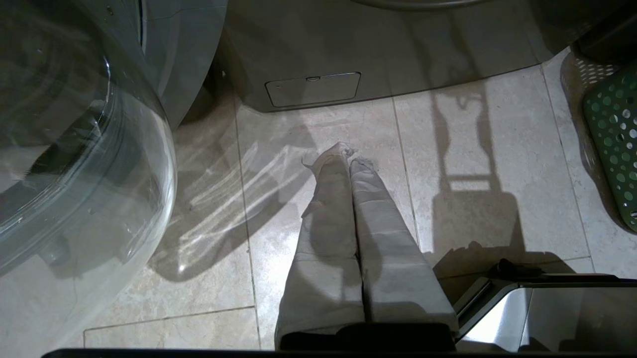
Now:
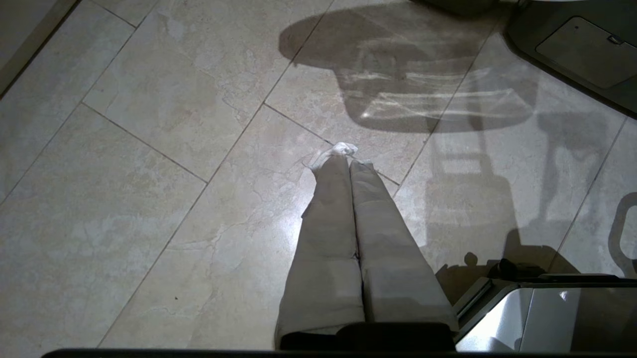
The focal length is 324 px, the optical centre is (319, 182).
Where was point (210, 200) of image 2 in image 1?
[122, 320]
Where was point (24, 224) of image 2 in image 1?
out of view
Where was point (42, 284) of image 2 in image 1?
out of view
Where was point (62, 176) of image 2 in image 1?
out of view
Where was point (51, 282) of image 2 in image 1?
out of view
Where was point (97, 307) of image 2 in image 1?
out of view
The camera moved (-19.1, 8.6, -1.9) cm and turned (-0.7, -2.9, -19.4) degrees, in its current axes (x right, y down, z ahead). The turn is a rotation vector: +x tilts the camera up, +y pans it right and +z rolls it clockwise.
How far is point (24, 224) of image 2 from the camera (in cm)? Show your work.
Match in image 1: out of view, so can't triangulate
Depth by eye ≈ 65.0 cm
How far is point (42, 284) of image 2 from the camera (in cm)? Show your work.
Match in image 1: out of view, so can't triangulate
Depth by eye ≈ 63.4 cm
